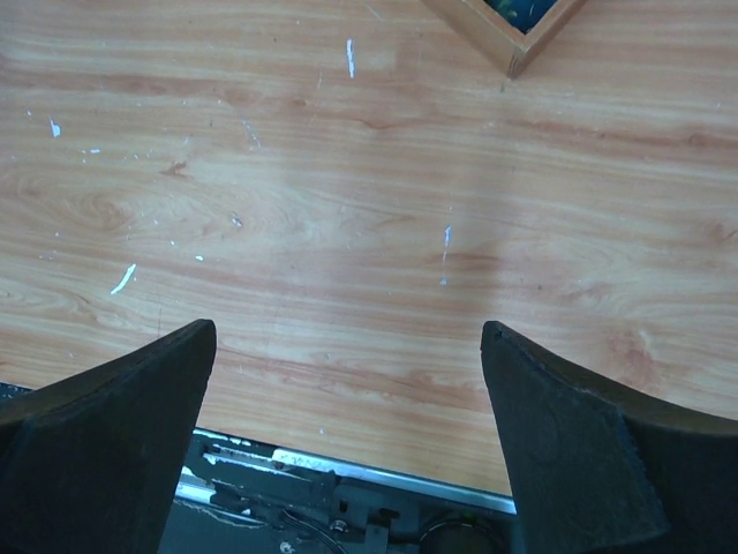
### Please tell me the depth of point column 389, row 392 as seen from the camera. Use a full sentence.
Relative to the camera, point column 389, row 392 sits at a depth of 33.0 centimeters.

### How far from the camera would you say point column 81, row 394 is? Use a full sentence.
Point column 81, row 394 sits 8.5 centimeters from the camera.

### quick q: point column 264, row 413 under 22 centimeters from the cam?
nope

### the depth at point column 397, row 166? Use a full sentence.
Relative to the camera, point column 397, row 166 sits at a depth of 31.6 centimeters.

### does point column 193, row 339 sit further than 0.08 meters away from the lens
yep

